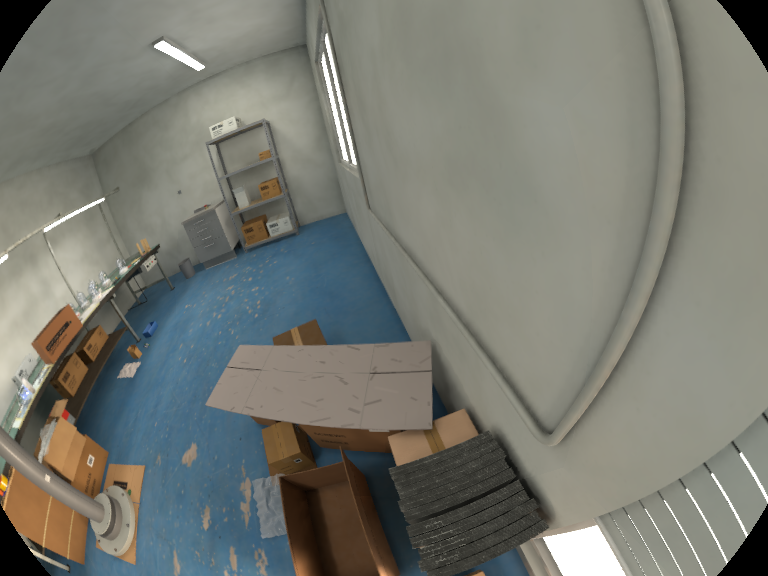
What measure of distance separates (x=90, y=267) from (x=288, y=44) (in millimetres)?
4490

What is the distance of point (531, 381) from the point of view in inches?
16.46

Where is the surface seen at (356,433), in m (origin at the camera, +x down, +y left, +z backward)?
(0.590, 0.111, -0.962)

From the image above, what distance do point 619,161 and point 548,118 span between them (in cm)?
10.2

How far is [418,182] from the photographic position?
0.699 metres

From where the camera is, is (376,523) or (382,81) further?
(376,523)

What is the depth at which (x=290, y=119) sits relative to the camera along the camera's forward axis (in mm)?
3223

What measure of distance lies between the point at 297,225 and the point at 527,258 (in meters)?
3.943

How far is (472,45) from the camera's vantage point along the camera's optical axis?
0.849ft

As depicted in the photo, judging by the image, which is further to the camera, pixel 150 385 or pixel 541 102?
pixel 150 385

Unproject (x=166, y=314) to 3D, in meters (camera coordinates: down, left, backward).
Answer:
(0.343, 2.819, -2.623)

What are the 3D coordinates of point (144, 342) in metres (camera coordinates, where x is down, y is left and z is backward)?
(0.644, 2.829, -2.187)

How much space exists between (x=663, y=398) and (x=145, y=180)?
17.683ft

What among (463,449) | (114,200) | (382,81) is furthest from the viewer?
(114,200)

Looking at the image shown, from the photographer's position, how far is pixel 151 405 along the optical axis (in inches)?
55.93

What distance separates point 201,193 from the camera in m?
3.362

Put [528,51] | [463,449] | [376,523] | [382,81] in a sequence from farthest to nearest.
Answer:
[376,523] → [382,81] → [463,449] → [528,51]

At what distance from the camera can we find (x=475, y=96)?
319 mm

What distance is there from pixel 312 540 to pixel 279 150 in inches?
170.26

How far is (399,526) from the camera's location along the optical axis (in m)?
0.767

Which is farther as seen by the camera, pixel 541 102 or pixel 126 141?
pixel 126 141

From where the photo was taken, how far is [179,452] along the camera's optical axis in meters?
1.097

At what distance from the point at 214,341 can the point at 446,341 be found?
6.775 ft
